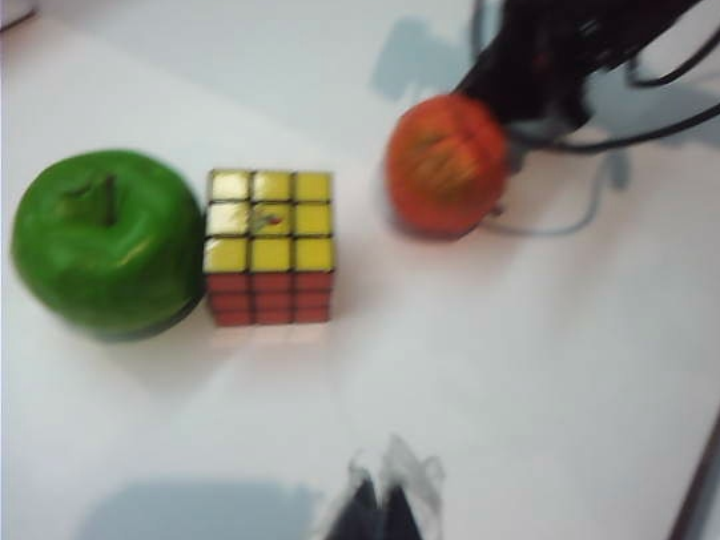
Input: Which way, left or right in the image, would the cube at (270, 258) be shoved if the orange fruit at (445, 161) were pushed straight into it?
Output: left
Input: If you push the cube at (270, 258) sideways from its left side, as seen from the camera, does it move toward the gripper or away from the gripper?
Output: toward the gripper
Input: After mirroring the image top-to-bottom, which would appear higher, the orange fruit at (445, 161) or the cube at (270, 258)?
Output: the cube
